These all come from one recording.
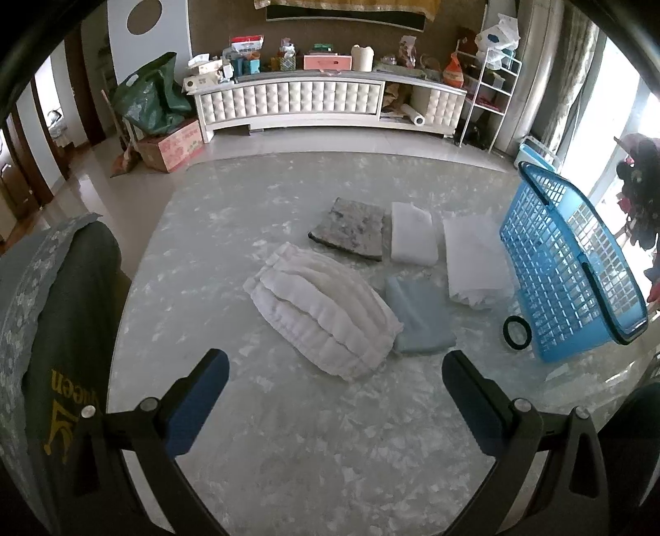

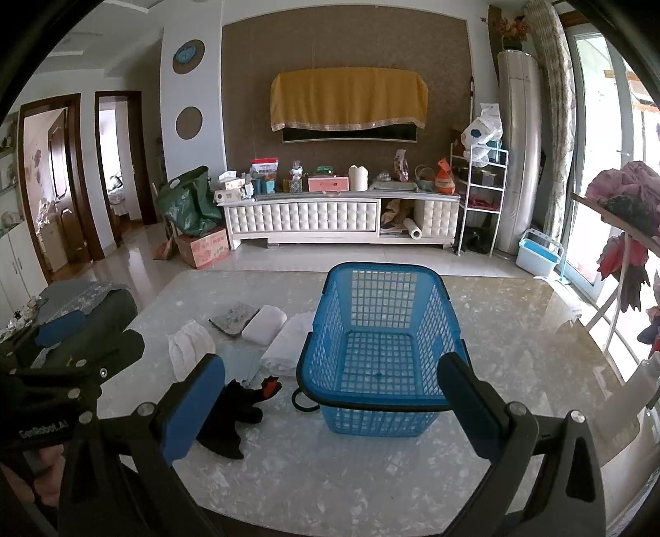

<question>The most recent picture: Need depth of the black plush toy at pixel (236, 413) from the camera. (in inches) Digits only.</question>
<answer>11.1</answer>
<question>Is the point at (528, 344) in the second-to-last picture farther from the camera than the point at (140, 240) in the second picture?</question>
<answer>nope</answer>
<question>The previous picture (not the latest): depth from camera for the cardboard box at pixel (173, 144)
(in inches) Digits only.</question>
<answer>41.0</answer>
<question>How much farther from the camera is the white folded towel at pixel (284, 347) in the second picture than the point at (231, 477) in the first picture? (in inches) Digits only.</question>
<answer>9.1</answer>
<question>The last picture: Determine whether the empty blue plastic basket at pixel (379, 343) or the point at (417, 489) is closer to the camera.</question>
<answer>point at (417, 489)</answer>
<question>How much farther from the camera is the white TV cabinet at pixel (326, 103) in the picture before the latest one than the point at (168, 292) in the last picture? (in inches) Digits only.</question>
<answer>25.2</answer>
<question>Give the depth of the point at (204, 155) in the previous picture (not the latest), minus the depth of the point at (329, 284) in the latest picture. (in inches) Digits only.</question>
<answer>33.0</answer>
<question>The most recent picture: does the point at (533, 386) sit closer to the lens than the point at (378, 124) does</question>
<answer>yep</answer>
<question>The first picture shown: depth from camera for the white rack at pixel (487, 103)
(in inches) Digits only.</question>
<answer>47.0</answer>
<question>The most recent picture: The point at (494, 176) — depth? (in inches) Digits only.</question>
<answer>53.9</answer>
